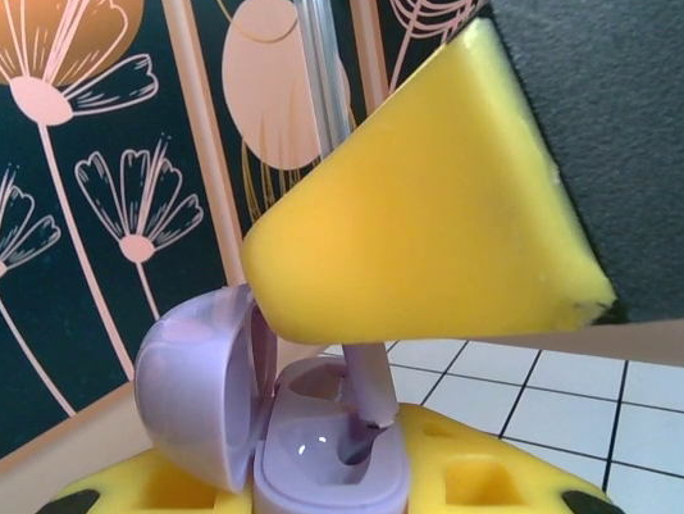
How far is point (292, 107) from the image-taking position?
0.761 meters

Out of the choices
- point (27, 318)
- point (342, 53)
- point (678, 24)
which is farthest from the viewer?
point (342, 53)

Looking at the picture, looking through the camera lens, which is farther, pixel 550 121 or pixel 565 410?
pixel 565 410

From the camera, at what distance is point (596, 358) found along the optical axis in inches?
25.49

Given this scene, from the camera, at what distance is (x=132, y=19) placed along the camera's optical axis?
0.531 m

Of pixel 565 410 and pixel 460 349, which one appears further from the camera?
pixel 460 349

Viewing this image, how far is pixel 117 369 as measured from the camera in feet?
1.730

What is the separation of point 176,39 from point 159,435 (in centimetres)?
61.3

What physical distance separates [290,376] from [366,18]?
2.480 ft

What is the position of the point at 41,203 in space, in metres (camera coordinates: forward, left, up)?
(0.459, 0.281, 0.050)

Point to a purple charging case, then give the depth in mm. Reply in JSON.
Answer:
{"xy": [324, 485], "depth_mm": 63}

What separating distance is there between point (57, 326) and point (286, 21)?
53.4 centimetres

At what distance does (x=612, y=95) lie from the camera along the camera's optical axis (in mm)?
49

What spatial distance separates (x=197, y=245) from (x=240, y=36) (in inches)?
11.32

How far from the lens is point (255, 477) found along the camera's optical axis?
6.1cm

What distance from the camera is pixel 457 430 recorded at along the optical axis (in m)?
0.079

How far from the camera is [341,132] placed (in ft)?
2.669

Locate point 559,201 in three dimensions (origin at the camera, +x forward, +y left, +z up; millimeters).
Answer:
(50, -21, 5)
